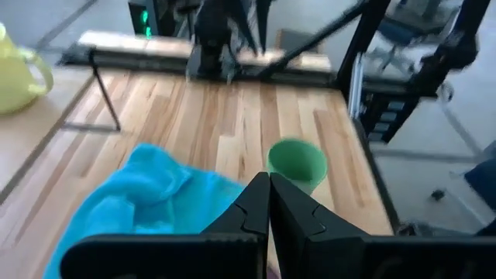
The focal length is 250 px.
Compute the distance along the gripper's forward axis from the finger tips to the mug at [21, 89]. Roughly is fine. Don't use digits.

two hundred twenty-four millimetres

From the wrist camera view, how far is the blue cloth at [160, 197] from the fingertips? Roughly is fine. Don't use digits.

three hundred thirty-five millimetres

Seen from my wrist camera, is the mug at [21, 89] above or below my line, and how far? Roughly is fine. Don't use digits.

up by ten millimetres

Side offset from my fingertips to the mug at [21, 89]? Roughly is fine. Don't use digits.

left by three hundred three millimetres

